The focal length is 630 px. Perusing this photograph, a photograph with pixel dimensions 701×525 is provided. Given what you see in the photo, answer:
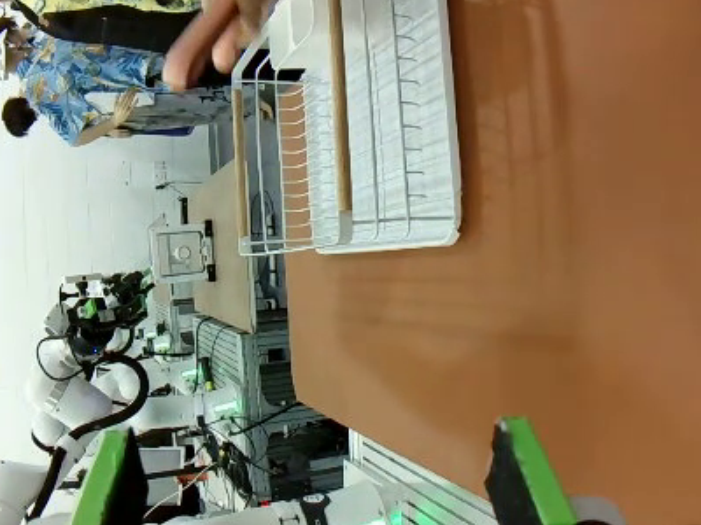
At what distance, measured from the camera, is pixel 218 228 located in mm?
2489

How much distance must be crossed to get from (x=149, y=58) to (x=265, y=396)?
56.90 inches

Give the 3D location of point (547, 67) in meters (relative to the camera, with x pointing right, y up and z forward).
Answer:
(0.179, 0.177, 0.544)

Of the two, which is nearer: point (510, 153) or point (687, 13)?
point (687, 13)

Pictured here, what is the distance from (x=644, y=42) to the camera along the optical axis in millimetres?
437

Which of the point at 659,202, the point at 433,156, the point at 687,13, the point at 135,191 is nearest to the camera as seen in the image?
the point at 687,13

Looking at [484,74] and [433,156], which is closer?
[484,74]

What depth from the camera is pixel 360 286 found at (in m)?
0.952

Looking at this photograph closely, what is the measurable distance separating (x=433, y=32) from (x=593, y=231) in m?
0.323

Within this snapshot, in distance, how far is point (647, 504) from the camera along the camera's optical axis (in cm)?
43.8

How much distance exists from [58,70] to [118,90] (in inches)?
10.77

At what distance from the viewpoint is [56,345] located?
1.061 m

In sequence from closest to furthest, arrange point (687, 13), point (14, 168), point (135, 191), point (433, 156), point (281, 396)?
point (687, 13), point (433, 156), point (281, 396), point (14, 168), point (135, 191)

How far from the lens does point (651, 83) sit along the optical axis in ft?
1.422

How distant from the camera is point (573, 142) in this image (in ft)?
1.710

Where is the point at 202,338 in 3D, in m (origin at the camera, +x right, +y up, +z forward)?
(-0.641, -0.329, 2.714)

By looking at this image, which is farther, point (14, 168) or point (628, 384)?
point (14, 168)

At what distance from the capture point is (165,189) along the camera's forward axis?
221.96 inches

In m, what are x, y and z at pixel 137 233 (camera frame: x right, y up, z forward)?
(-1.884, 0.265, 5.469)

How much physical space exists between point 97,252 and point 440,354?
16.726 feet

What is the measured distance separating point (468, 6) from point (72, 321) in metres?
0.832

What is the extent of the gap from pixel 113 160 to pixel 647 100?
5586 millimetres

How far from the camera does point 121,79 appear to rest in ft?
8.081
